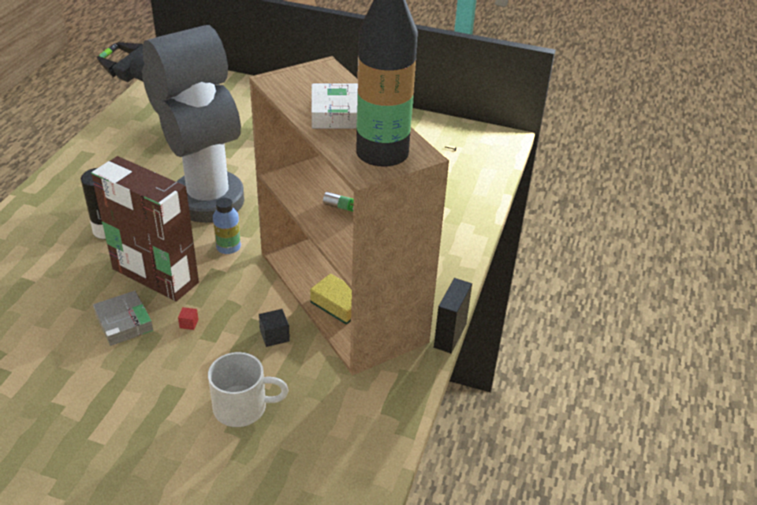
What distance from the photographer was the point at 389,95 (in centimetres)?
112.5

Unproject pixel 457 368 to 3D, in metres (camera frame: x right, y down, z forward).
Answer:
(0.235, 0.345, 2.548)

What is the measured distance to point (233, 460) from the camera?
1.266m

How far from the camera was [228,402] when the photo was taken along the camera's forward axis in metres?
1.275

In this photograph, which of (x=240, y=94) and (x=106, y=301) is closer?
(x=106, y=301)

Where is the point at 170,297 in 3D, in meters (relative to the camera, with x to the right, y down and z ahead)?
(-0.367, 0.080, 1.515)

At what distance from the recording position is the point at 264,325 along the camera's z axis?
1.420 meters

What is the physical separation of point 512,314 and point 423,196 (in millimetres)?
1661

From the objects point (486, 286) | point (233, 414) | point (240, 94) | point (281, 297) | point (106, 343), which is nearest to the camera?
point (233, 414)

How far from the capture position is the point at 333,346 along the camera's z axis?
1436 millimetres

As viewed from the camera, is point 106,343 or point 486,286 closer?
point 106,343

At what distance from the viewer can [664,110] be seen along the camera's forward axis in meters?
3.846

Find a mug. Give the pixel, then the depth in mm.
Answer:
(236, 379), 1360 mm

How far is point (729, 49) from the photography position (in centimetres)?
432.6

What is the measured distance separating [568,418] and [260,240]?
1.298m

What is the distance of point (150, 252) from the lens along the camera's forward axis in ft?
4.814

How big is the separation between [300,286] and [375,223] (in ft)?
1.219

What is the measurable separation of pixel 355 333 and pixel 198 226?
1.620ft

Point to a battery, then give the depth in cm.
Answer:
(338, 201), 140.7 cm
